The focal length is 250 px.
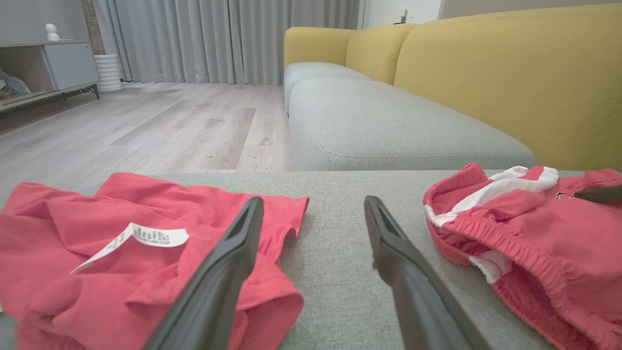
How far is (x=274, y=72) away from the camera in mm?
3444

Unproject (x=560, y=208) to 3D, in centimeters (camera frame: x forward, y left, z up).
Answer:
(23.5, -24.4, -3.3)

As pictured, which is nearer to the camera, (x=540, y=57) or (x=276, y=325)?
(x=276, y=325)

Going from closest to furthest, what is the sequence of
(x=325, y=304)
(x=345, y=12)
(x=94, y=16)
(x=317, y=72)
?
(x=325, y=304) < (x=317, y=72) < (x=94, y=16) < (x=345, y=12)

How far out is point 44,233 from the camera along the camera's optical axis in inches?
6.09

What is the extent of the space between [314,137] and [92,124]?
6.067ft

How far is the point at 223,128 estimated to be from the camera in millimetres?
1708

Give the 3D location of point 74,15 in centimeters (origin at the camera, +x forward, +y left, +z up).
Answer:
(238.8, 229.1, 155.2)

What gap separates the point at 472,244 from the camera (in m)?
0.184

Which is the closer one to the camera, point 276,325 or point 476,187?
point 276,325

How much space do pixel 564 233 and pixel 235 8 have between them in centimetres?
367.9

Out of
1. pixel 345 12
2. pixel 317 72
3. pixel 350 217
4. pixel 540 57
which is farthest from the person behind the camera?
pixel 345 12

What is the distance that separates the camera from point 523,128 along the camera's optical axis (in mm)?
681

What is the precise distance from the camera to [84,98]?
2355 mm

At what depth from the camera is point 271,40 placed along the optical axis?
3265 mm

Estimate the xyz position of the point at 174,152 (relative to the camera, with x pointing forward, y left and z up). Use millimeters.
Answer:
(1336, 718, 120)

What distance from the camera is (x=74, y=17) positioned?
7.831 feet

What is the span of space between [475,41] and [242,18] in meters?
3.003

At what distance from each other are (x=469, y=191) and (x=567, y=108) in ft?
2.080

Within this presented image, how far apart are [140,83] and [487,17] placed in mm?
3611

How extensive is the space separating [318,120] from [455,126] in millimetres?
364

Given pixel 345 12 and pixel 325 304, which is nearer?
pixel 325 304

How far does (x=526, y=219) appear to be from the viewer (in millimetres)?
171
